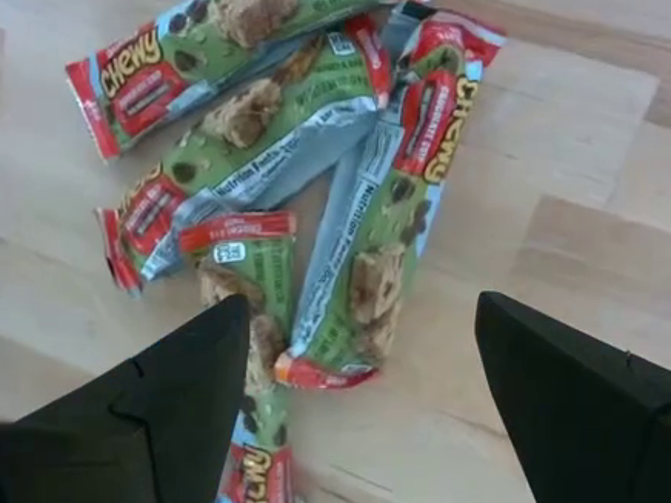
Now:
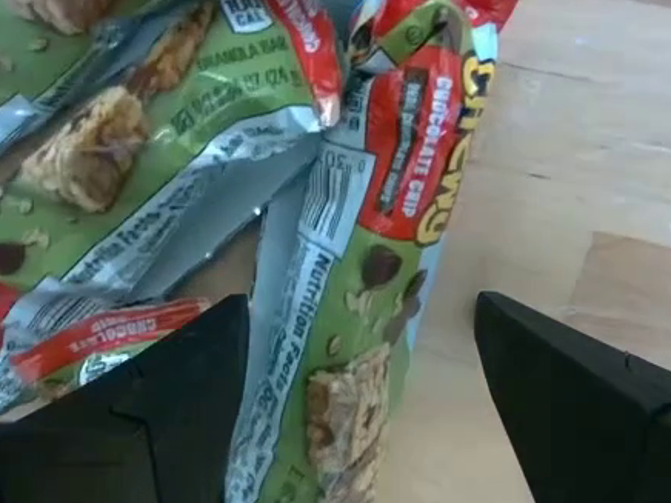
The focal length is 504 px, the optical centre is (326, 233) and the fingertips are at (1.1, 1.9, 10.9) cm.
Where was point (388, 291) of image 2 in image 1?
[405, 206]
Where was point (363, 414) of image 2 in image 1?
[384, 286]
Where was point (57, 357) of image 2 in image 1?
[200, 240]
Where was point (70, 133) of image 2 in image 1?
[235, 102]
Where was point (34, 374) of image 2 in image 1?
[185, 249]
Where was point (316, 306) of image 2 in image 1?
[362, 215]
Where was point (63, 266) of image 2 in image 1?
[215, 182]
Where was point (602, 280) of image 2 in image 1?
[546, 227]
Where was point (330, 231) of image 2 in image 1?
[375, 172]
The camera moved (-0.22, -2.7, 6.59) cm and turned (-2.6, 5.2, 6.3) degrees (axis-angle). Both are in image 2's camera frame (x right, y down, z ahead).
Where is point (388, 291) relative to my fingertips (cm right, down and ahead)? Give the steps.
Match in image 1: (405, 206)
Lens distortion: small
With the camera's turn undone = (405, 206) rotated by (2.6, -5.2, -6.3) degrees = (354, 177)
Disparity in y = 177 - 291 = -114 px
Pixels from centre = 177 - 233 = -56 px
Depth = (focal length * move down - pixels from centre * move ahead) / disparity = (504 * (-2.7) - (-56) * 6.59) / (-114) = (-1360.8 - (-369.04)) / (-114) = -991.76 / (-114) = 8.7 cm
Right of the camera = (x - centre x) * depth / focal length = (388 - 326) * 8.7 / 504 = 1.1 cm
Down from the camera = (y - centre y) * depth / focal length = (291 - 233) * 8.7 / 504 = 1.0 cm
From the fingertips = (right, down, depth) - fingertips = (1.1, 1.0, 8.7) - (1.1, 1.9, 10.9) = (0.0, -0.9, -2.2) cm
If I closed now, would that point be between the fingertips? maybe
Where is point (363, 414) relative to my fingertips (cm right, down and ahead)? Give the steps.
Match in image 1: (384, 286)
Lens distortion: small
With the camera's turn undone = (384, 286) rotated by (2.6, -5.2, -6.3) degrees = (342, 259)
Disparity in y = 259 - 414 = -155 px
Pixels from centre = 259 - 233 = 26 px
Depth = (focal length * move down - pixels from centre * move ahead) / disparity = (504 * (-2.7) - 26 * 6.59) / (-155) = (-1360.8 - 171.34) / (-155) = -1532.14 / (-155) = 9.9 cm
Right of the camera = (x - centre x) * depth / focal length = (363 - 326) * 9.9 / 504 = 0.7 cm
Down from the camera = (y - centre y) * depth / focal length = (414 - 233) * 9.9 / 504 = 3.6 cm
From the fingertips = (right, down, depth) - fingertips = (0.7, 3.6, 9.9) - (1.1, 1.9, 10.9) = (-0.4, 1.7, -1.0) cm
If I closed now, would that point be between the fingertips? maybe
